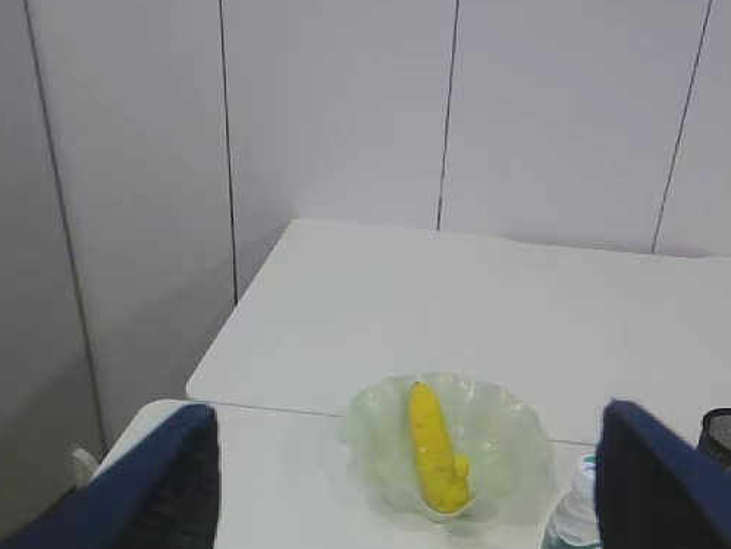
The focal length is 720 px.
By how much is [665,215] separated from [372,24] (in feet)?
2.072

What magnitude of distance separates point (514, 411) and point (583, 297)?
0.427 metres

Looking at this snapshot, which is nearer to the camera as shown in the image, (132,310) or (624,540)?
(624,540)

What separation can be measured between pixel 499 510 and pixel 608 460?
638mm

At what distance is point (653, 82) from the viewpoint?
1.206 metres

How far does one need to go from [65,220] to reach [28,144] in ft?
0.630

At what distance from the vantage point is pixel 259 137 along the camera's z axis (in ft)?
4.410

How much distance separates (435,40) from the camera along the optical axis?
122.1 cm

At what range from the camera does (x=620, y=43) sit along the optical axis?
3.885ft

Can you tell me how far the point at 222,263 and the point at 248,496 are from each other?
2.644ft

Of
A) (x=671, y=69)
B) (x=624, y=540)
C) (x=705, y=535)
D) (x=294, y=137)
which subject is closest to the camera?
(x=705, y=535)

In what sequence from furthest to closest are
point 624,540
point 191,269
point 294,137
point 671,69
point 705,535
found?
point 191,269, point 294,137, point 671,69, point 624,540, point 705,535

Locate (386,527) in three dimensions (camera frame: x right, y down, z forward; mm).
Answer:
(21, 244, 701)

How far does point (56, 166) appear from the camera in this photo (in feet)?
4.695

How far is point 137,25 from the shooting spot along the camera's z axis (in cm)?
127.7

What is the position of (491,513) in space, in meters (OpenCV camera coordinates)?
(0.123, 0.233, 0.708)

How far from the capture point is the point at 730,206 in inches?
50.62

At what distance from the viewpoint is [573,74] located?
121.7cm

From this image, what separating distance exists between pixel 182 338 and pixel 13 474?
40.8cm

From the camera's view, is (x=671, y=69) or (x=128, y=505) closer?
(x=128, y=505)

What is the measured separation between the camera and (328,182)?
4.491 ft

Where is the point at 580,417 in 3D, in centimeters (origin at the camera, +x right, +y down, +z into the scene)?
(26.1, 17.4, 87.0)

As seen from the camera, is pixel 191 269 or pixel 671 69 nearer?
pixel 671 69
